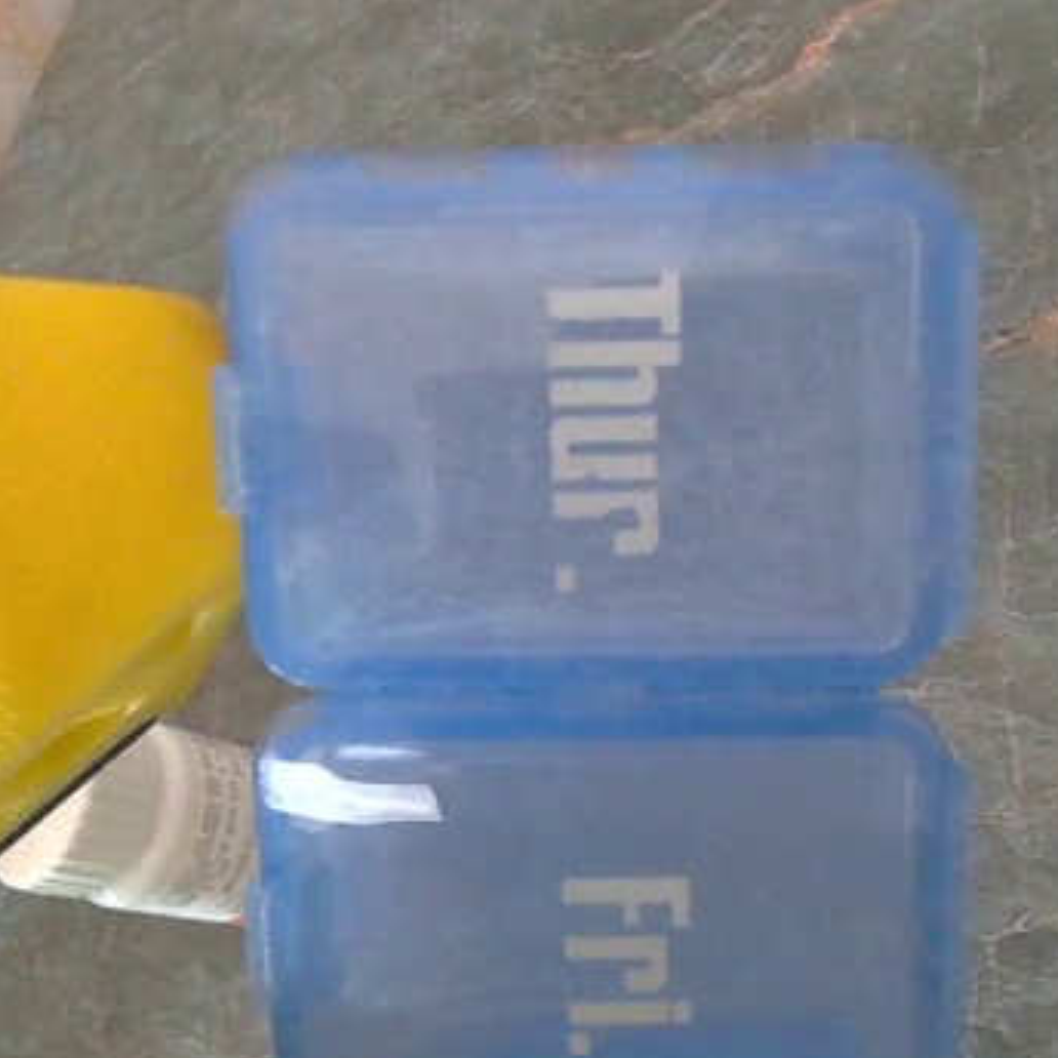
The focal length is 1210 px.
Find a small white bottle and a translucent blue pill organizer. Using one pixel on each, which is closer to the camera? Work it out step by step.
Small white bottle: pixel (158, 831), depth ≈ 26.4 cm
Translucent blue pill organizer: pixel (576, 416), depth ≈ 6.4 cm
Depths: 6.4 < 26.4
Answer: translucent blue pill organizer
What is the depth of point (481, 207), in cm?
6.3
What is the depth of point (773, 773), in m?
0.066
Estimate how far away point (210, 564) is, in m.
0.072
